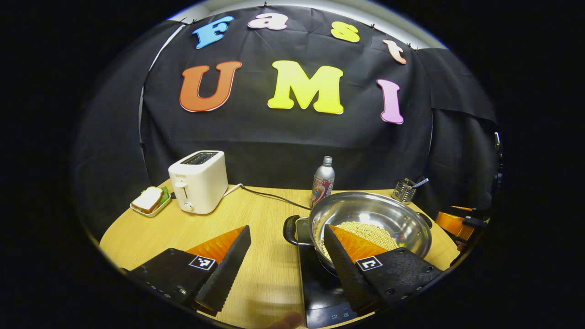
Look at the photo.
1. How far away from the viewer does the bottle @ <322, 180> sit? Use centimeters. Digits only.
39.2
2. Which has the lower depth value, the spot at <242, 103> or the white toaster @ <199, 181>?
white toaster @ <199, 181>
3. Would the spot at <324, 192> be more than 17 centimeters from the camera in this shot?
Yes.
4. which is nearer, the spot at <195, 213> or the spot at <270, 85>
spot at <195, 213>
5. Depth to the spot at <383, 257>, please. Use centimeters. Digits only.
6.1
